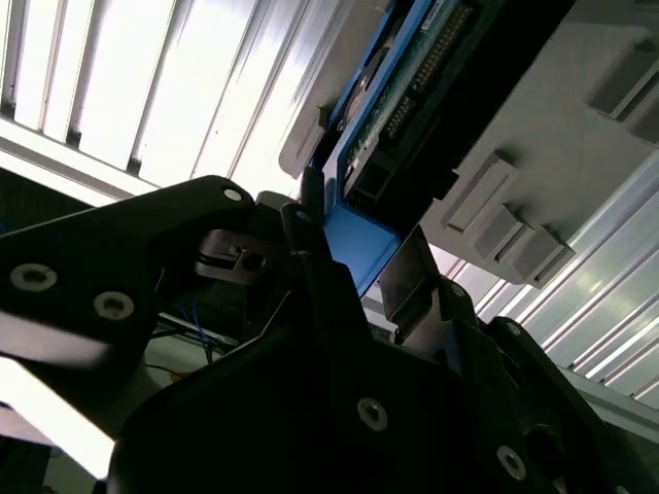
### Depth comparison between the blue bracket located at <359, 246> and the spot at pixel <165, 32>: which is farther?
The spot at pixel <165, 32> sits farther back.

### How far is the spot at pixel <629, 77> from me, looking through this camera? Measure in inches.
Close to 8.7 in.

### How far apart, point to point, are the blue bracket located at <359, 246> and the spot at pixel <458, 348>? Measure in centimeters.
Estimated: 4.2 cm.

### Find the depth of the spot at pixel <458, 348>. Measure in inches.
3.6 in or so.

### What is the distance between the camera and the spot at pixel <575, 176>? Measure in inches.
The camera is 10.4 in from the spot at pixel <575, 176>.

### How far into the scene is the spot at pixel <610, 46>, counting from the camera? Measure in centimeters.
Approximately 22.4 cm.

